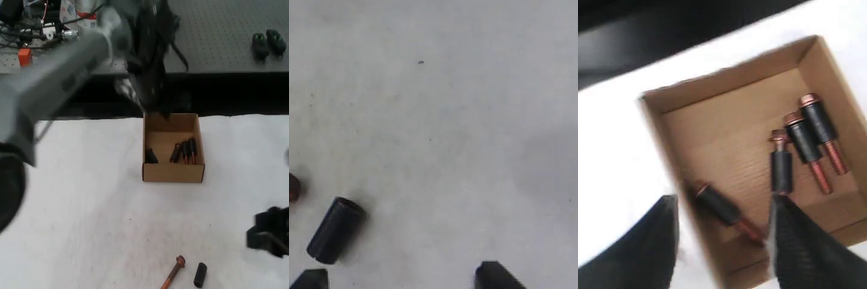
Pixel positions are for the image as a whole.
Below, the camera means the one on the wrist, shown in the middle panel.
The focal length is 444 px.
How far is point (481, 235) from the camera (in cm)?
20.6
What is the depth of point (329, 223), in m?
0.219
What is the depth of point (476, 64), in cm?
21.0
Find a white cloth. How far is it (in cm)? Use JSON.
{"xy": [513, 83], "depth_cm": 20.4}
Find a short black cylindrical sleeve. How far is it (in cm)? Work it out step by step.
Pixel: (334, 229)
Edges: (320, 262), (353, 203)
Size in pixels = √((353 - 320)² + (262 - 203)²) = 68 px
Real size ≈ 3.4 cm
Depth = focal length · real size / size in pixels = 444 · 3.4 / 68 = 22.2 cm
